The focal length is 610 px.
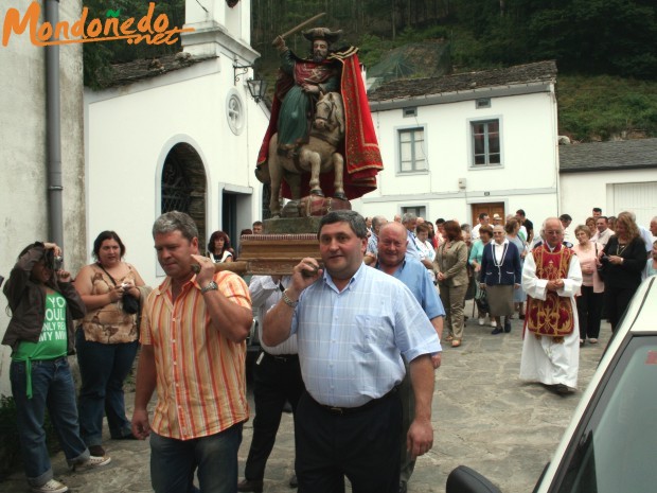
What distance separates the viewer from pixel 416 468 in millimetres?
5094

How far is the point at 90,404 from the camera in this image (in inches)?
212

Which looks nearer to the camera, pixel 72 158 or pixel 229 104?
pixel 72 158

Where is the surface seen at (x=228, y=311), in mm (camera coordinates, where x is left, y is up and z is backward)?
(483, -312, -2941)

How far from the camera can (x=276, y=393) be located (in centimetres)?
455

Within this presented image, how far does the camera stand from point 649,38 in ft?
136

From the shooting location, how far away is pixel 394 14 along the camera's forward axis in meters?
61.1

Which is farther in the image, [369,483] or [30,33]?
[30,33]

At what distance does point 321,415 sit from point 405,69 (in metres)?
35.7

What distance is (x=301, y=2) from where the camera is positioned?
62.4 m

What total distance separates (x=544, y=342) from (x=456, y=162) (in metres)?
17.6

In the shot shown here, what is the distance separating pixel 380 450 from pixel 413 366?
1.41 ft

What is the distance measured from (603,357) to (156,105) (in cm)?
878

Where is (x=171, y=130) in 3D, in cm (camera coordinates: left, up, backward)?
(264, 194, -1022)

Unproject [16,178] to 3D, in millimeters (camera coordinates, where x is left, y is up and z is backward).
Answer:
(3023, 657, -5906)

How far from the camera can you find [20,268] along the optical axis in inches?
180

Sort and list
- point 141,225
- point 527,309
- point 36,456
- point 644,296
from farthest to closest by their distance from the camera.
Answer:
point 141,225 → point 527,309 → point 36,456 → point 644,296

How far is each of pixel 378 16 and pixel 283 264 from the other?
209ft

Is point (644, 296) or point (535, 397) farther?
point (535, 397)

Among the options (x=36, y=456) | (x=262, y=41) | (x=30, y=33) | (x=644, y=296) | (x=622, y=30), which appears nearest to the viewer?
(x=644, y=296)

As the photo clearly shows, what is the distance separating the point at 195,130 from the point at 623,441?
32.2 feet

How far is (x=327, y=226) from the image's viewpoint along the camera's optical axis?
9.87 ft

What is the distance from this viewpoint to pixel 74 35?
6.76 m
